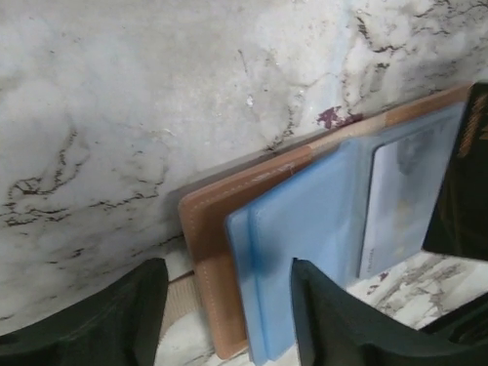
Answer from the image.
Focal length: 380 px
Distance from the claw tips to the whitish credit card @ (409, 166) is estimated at 10 cm.
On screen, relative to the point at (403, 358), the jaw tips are higher.
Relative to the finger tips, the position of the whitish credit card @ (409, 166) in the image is higher.
